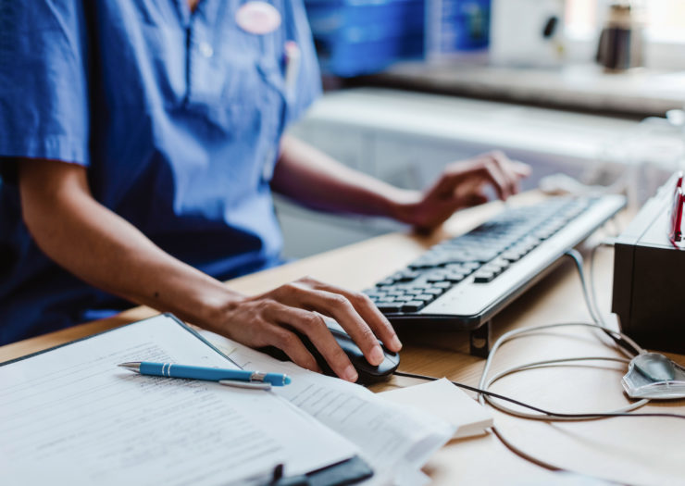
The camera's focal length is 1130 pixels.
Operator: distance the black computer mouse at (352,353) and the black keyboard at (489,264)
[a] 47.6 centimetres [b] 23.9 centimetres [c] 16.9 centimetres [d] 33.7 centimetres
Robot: b
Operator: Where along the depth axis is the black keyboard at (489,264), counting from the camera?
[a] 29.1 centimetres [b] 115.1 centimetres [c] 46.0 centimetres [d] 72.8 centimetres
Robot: b
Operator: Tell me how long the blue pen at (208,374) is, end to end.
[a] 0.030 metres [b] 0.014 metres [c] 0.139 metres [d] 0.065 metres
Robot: c
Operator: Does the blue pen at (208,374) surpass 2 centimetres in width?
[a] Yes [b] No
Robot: b
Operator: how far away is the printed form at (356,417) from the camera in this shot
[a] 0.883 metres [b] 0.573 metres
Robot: a
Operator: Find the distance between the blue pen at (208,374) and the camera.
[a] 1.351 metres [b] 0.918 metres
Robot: b
